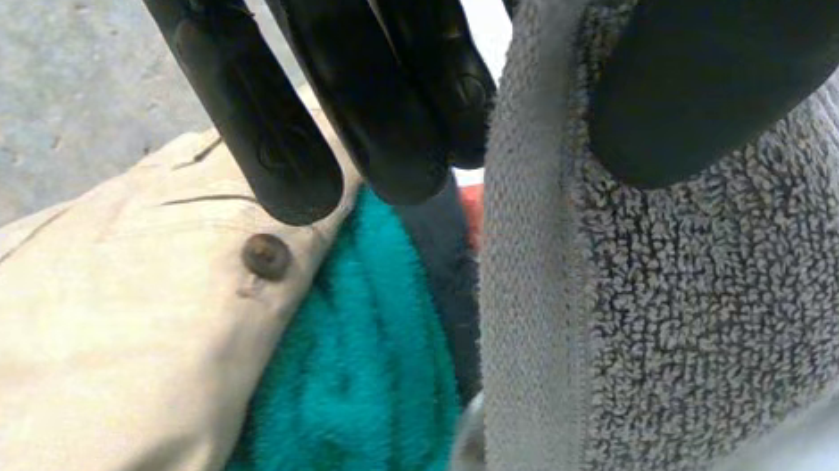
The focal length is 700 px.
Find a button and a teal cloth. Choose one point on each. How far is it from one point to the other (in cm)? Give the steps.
Button: pixel (266, 256), depth ≈ 22.5 cm
Teal cloth: pixel (332, 439), depth ≈ 22.3 cm
Offset in the image plane ≈ 6.3 cm
Depth offset = 22.5 − 22.3 = 0.2 cm
Total distance = √(offset in the image plane² + depth offset²) = √(6.3² + 0.2²) = 6.3 cm
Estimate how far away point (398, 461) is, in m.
0.239
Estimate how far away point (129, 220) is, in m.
0.242
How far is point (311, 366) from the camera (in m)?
0.237
